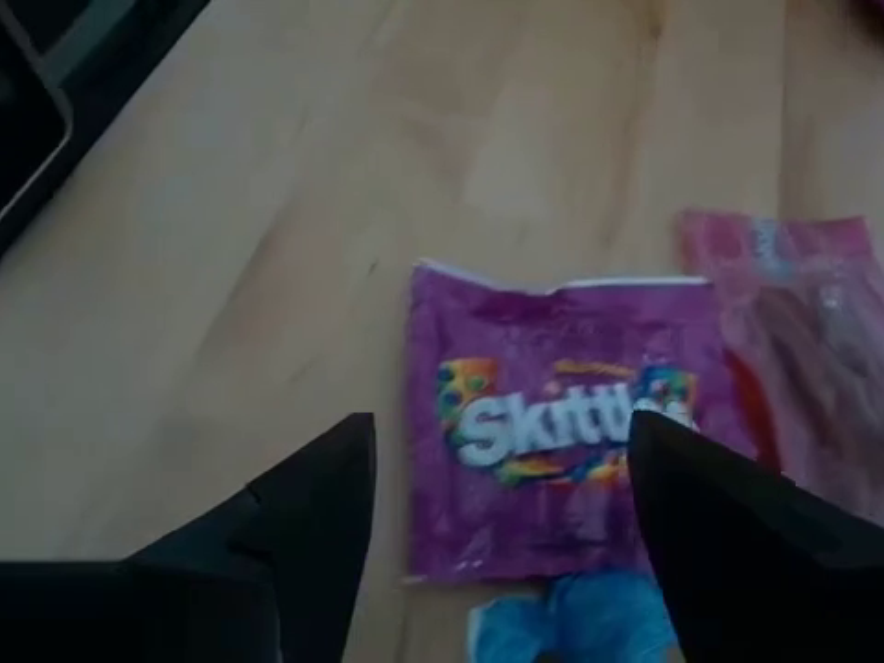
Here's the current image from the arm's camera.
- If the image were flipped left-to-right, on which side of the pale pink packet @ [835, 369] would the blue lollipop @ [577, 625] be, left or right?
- Right
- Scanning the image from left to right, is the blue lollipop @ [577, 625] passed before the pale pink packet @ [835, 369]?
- Yes
